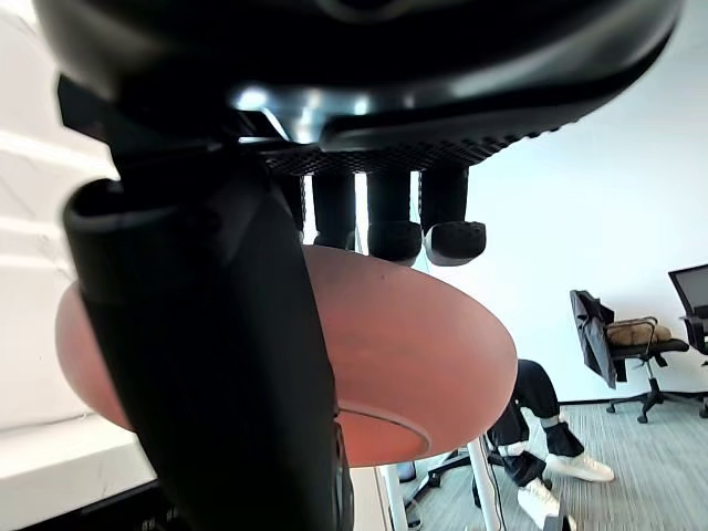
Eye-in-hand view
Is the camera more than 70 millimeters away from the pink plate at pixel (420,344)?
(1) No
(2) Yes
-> 2
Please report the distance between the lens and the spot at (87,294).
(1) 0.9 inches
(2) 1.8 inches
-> 2
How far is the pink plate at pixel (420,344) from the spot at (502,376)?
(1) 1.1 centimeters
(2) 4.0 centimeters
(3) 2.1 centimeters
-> 2
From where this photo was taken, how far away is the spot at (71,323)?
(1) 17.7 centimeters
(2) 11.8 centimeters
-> 2
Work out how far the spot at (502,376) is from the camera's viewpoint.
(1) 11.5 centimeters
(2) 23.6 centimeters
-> 1
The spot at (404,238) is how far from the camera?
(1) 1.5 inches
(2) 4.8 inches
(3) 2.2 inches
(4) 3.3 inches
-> 2
